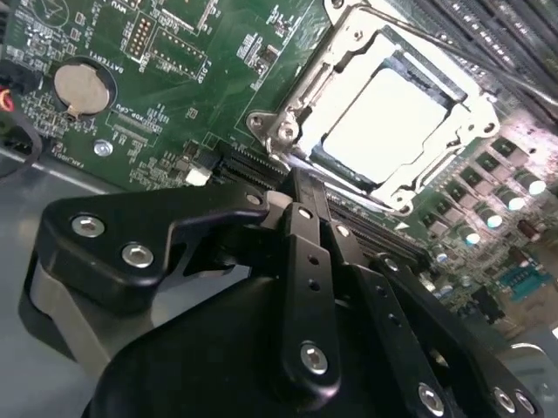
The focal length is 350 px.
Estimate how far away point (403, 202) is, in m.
0.182
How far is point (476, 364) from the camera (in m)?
0.084
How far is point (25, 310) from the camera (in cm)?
7.7
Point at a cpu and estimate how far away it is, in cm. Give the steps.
Pixel: (388, 117)
Opposite edges: (354, 170), (415, 86)
Span in pixels = √((415 − 354)² + (170 − 86)²) = 104 px
True span ≈ 4.4 cm
Depth = focal length × true span ÷ span in pixels = 350 × 4.4 ÷ 104 = 14.8 cm
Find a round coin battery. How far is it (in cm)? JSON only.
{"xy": [83, 87], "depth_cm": 13.4}
